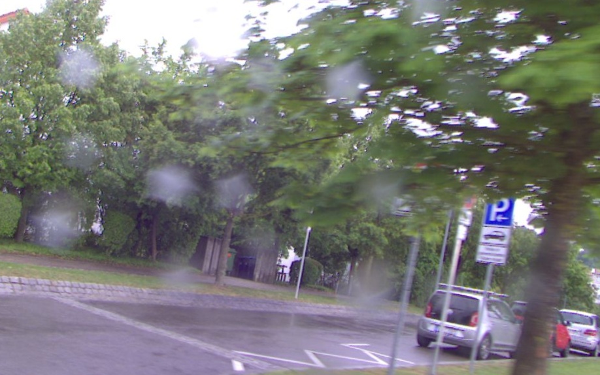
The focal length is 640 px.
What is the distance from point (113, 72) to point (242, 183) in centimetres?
1358

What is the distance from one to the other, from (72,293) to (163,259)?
1280 centimetres

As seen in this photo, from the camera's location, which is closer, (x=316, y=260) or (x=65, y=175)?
(x=65, y=175)

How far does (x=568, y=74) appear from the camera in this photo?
2.84 metres

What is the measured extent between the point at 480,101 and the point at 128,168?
1880 cm

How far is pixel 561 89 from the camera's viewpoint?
2.80 metres

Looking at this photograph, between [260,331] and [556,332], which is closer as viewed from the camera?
[556,332]

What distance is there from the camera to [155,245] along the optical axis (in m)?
24.5

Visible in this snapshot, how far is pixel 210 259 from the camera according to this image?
26.6m

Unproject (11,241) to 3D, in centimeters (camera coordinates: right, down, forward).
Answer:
(-988, 174, 2092)

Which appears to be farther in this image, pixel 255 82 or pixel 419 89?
pixel 255 82

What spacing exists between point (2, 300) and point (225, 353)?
4259 mm

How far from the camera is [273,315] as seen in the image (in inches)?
674

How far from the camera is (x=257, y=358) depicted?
32.7 ft

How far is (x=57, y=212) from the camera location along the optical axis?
68.8 feet

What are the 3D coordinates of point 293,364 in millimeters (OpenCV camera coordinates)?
(-114, 2656, 9996)

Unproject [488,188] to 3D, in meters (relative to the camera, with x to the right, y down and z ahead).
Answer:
(1.89, 0.02, 6.96)

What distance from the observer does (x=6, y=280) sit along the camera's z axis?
12.3m

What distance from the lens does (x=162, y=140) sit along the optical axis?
17.0m

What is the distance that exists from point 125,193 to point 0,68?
5671 millimetres

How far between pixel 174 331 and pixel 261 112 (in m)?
6.81

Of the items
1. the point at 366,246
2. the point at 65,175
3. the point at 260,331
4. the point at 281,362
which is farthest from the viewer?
the point at 366,246

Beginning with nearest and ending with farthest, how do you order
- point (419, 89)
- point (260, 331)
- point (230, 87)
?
point (419, 89) < point (230, 87) < point (260, 331)
